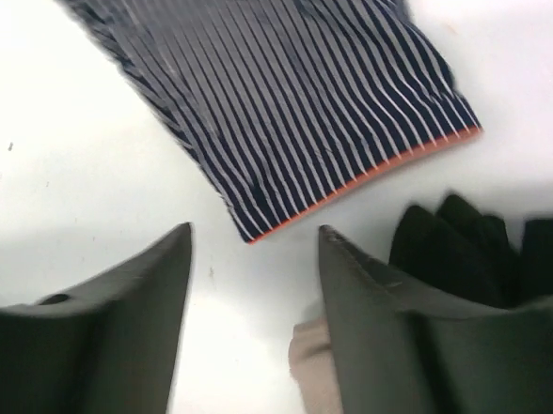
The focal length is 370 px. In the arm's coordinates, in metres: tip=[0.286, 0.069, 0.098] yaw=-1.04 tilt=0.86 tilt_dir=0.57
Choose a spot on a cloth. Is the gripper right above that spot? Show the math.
Cloth: pixel (292, 75)
Where the gripper would land: (260, 216)
Gap right in the image ≈ 0.021 m
Gap up in the image ≈ 0.086 m
Image right, in the arm's axes = (cos(yaw), sin(yaw)) = (cos(-1.04), sin(-1.04)) = (0.506, -0.862)
Image up, in the arm's axes = (-sin(yaw), cos(yaw)) = (0.862, 0.506)
Move = gap right · image right + gap up · image up = 0.021 · (0.506, -0.862) + 0.086 · (0.862, 0.506) = (0.085, 0.025) m
Target = tip + move = (0.286, 0.069) + (0.085, 0.025) = (0.371, 0.094) m
Length of the move = √(0.085² + 0.025²) = 0.089 m
Lined up (within 0.02 m)? 0.089 ≥ 0.02, so no
